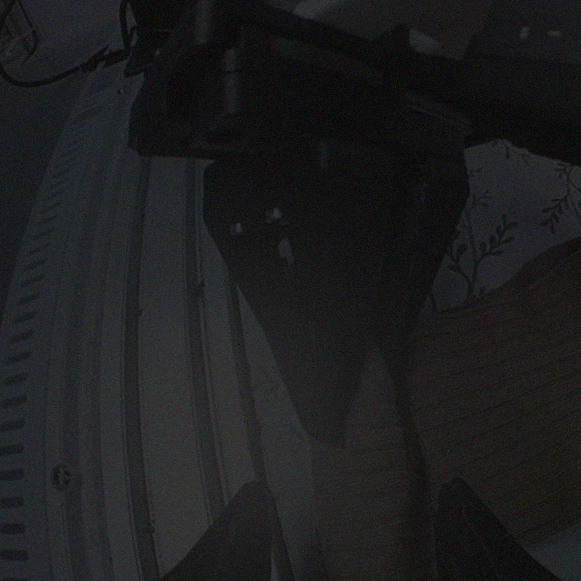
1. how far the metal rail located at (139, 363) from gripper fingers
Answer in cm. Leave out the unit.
10.0
